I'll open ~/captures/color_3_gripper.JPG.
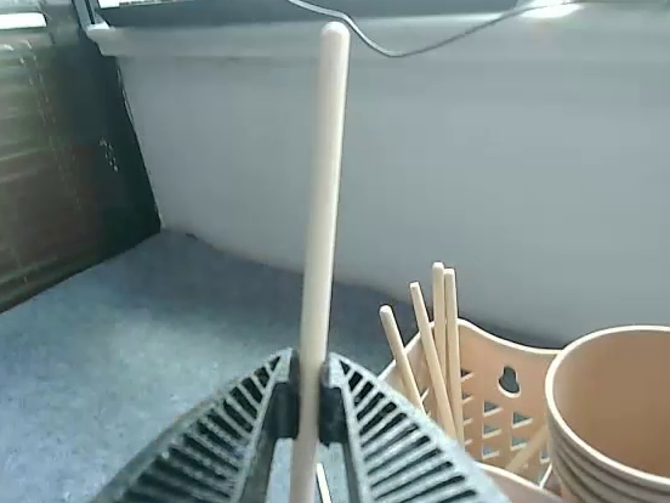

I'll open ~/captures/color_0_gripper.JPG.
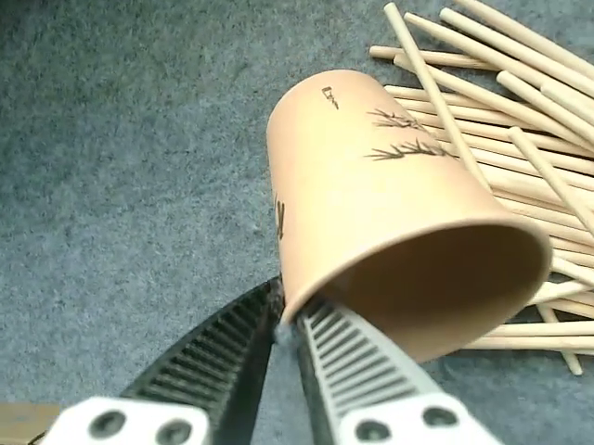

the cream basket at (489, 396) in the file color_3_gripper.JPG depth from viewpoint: 27.5 cm
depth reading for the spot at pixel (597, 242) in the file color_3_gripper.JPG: 44.2 cm
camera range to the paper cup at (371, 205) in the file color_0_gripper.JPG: 10.6 cm
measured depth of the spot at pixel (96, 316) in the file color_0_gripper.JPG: 30.9 cm
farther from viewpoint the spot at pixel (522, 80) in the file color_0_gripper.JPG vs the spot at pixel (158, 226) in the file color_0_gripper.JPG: the spot at pixel (158, 226) in the file color_0_gripper.JPG
